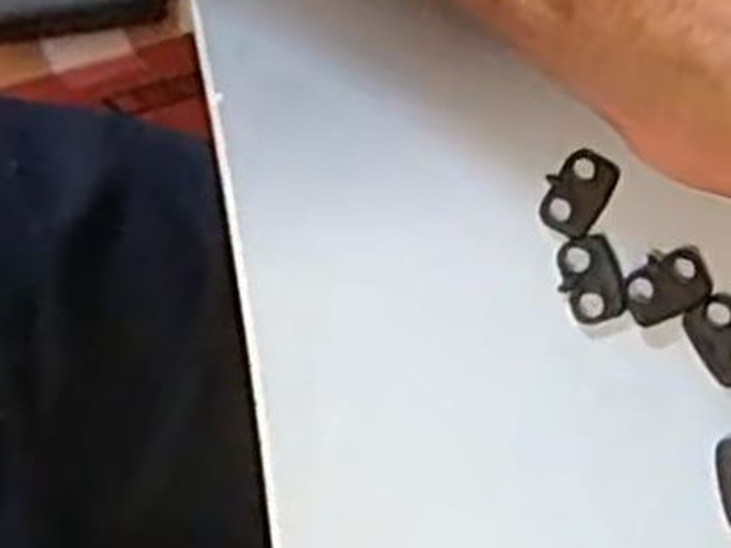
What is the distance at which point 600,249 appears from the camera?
273 millimetres

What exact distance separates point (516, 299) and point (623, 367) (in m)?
0.027

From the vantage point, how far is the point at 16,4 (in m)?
0.766

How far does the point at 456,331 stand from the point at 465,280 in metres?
0.011

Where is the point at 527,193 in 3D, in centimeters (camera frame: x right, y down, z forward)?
(3.5, -1.7, 27.9)

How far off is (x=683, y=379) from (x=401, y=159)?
0.253ft

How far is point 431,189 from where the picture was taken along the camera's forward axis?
11.14 inches

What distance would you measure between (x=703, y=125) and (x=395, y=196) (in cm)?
8.3

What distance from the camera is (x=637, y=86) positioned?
22.9 centimetres

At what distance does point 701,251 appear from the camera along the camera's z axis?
26.9 centimetres

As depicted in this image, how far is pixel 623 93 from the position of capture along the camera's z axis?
0.768ft

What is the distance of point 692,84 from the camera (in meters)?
0.215

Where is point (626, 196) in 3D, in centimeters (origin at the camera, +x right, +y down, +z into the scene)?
(5.6, -1.6, 27.5)

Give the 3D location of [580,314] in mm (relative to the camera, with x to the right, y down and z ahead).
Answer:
(45, 9, 272)

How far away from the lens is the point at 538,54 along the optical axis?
250 mm

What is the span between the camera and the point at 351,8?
0.967 ft
